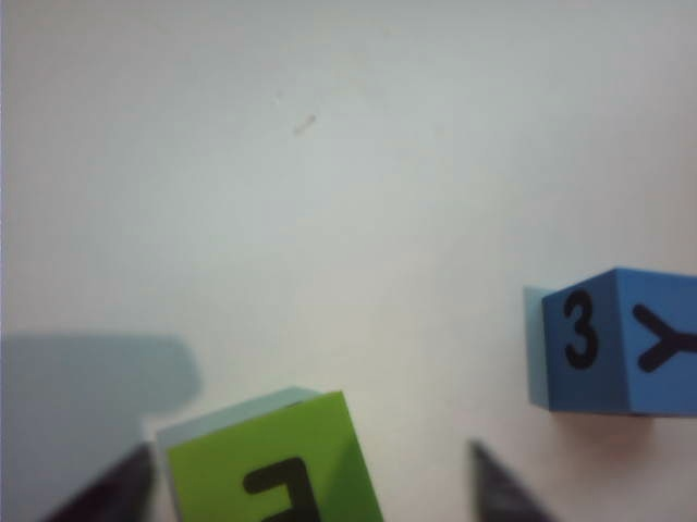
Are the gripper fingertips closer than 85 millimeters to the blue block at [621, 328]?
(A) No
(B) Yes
A

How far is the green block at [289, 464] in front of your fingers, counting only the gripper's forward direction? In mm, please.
30 millimeters

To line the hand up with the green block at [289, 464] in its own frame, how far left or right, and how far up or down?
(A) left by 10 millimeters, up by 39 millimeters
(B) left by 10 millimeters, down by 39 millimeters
B

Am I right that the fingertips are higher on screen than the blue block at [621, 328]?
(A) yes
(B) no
B

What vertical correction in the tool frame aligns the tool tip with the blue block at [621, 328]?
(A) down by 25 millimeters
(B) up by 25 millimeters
A

